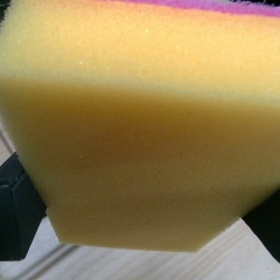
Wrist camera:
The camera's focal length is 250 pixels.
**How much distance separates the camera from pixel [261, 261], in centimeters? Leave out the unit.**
21.6

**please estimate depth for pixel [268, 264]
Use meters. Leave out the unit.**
0.216

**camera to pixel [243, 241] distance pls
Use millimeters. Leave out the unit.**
225

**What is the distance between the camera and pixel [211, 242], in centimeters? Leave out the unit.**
22.0

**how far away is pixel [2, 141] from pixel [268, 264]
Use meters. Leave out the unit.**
0.271

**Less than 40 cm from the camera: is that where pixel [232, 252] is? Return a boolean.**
true

